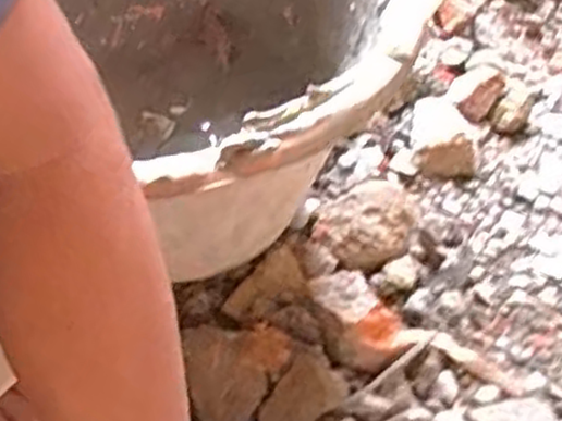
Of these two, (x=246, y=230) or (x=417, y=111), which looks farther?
(x=417, y=111)

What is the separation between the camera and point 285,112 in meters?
0.395

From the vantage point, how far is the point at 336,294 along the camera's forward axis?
1.828 feet

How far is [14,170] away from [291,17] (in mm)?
355

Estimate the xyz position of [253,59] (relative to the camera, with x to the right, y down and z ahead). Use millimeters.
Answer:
(-21, -111, 605)

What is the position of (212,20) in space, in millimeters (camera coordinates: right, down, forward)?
(-51, -140, 602)

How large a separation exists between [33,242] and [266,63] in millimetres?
362

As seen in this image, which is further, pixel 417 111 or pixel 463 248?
pixel 417 111

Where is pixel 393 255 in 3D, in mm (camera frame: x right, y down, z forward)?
(80, 33, 595)

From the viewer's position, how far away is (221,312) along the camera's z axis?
1.841 ft

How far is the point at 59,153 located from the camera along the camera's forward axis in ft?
0.859

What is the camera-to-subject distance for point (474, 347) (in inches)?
22.57

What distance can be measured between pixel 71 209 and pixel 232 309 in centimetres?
30.5

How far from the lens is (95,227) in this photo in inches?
10.66

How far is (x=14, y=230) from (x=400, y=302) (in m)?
0.363

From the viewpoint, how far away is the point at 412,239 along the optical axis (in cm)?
60.2

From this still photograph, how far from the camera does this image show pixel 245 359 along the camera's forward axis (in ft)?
1.735

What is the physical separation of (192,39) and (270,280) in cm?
19.2

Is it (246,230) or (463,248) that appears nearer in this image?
(246,230)

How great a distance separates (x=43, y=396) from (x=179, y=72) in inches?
14.38

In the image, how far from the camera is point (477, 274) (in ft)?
1.980

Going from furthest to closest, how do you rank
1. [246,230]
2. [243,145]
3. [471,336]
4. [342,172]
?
[342,172] → [471,336] → [246,230] → [243,145]

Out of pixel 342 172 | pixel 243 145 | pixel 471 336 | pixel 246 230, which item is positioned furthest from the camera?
pixel 342 172
